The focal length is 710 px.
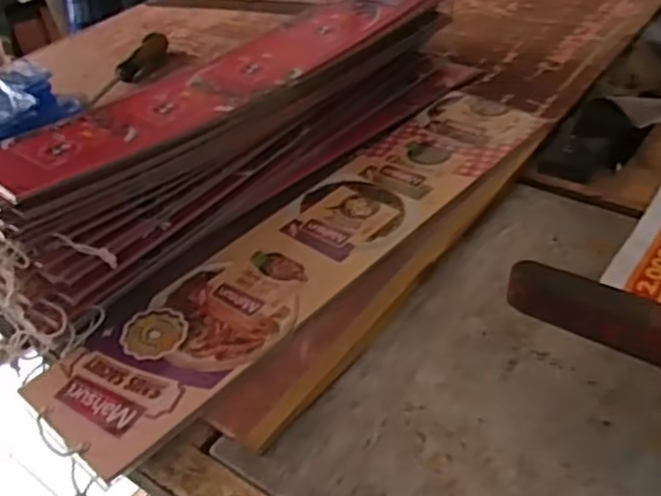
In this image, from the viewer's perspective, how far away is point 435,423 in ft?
1.638

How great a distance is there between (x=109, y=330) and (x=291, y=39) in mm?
377

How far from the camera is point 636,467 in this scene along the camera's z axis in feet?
1.514

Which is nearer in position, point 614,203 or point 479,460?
point 479,460

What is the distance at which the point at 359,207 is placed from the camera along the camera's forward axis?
0.678 meters

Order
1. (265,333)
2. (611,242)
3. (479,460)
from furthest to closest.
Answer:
1. (611,242)
2. (265,333)
3. (479,460)

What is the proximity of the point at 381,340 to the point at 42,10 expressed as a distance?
2.221 metres

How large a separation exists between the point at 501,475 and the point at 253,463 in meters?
0.165

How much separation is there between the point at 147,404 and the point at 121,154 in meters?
0.211

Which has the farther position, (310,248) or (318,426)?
(310,248)

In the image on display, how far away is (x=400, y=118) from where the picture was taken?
79.9 centimetres

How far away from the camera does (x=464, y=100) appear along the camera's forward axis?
0.819 metres

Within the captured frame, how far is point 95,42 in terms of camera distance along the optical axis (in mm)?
1138

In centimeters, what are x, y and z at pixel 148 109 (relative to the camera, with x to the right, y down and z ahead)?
(-16.9, -12.9, 66.2)

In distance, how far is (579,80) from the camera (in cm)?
83.6

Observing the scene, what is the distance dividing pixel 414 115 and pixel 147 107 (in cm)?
30.1

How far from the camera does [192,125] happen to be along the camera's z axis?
63.7cm

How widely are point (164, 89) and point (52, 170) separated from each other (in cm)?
17.6

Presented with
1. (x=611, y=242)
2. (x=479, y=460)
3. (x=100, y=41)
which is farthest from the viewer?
(x=100, y=41)

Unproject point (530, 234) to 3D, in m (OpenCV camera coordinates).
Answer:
(0.184, -0.013, 0.653)

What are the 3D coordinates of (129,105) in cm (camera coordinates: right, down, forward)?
(-19.1, -13.5, 67.3)

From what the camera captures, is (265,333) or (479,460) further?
(265,333)

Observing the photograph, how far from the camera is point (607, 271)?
0.596m
